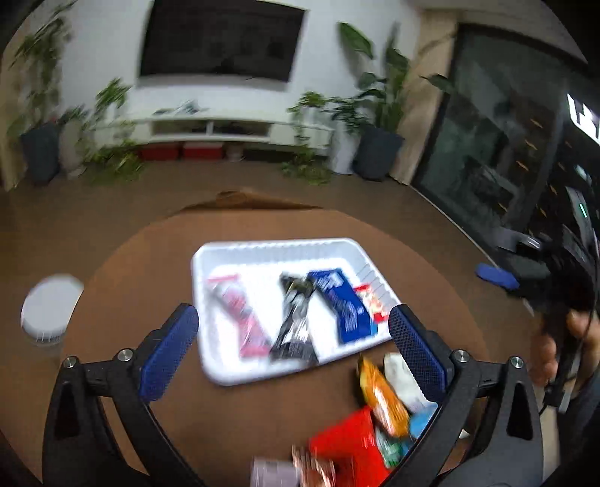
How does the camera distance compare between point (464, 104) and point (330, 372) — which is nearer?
point (330, 372)

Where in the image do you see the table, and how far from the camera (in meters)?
(150,244), 0.419 meters

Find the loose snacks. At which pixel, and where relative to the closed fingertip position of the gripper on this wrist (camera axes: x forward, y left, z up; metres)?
(379, 408), offset (0.105, -0.114, -0.184)

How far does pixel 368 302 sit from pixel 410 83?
2.885 meters

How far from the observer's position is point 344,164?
8.274 ft

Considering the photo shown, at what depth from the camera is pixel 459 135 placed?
2.281 metres

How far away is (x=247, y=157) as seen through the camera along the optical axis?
2.298 metres

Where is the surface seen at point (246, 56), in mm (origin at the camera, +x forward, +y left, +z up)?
(1453, 401, 1574)

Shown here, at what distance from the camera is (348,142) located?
2349mm

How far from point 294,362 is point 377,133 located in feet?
8.377

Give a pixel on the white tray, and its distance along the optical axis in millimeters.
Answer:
(224, 255), 395 millimeters

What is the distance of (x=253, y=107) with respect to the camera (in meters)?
1.892

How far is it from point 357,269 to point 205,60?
1.998 metres

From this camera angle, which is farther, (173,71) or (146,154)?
(146,154)

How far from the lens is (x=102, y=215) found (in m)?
1.183

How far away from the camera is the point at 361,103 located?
2.163m

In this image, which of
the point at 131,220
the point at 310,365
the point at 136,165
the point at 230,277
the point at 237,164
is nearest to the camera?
the point at 310,365

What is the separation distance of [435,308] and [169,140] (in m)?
2.215

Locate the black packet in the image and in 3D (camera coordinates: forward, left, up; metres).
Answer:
(294,318), at (0.325, -0.001, -0.109)

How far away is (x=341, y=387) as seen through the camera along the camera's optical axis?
289 mm

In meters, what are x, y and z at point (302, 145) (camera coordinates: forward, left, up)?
(2.263, -0.083, 1.014)
